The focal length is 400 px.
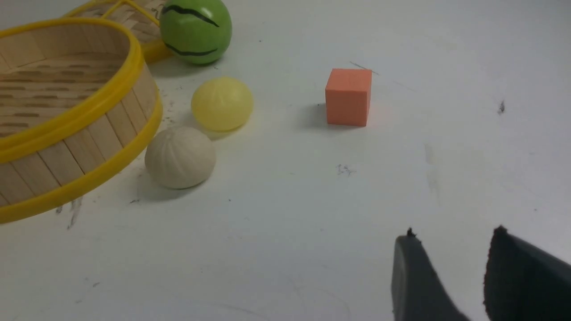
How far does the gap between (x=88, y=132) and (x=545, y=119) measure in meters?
0.359

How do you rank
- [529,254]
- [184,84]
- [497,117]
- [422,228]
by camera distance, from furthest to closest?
1. [184,84]
2. [497,117]
3. [422,228]
4. [529,254]

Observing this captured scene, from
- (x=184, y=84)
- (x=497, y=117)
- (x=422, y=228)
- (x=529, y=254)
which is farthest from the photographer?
(x=184, y=84)

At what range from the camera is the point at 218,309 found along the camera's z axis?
0.239 metres

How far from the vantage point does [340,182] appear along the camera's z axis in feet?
0.994

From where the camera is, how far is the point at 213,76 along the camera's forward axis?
1.427 ft

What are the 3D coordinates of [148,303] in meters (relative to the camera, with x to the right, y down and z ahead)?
(-0.088, 0.082, 0.247)

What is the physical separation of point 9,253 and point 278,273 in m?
0.193

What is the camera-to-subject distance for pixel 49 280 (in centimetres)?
26.5

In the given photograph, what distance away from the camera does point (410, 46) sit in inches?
17.24

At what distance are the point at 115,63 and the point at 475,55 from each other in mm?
365

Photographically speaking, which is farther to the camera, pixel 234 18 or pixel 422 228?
pixel 234 18

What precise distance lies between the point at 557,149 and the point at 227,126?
0.858 ft

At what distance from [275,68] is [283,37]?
0.072m

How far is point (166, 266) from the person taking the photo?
26.4 centimetres

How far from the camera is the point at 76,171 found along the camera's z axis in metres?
0.309

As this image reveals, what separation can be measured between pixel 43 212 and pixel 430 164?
0.297m

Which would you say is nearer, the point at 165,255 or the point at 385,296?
the point at 385,296

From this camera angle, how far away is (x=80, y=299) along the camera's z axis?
0.829 ft

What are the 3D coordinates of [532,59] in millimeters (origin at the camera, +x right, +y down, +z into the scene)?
(233, -105, 396)

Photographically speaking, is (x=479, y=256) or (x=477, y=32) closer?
(x=479, y=256)

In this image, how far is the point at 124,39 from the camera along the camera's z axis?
0.388 metres

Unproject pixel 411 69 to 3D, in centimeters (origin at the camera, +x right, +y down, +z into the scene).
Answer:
(11.7, -9.8, 40.5)
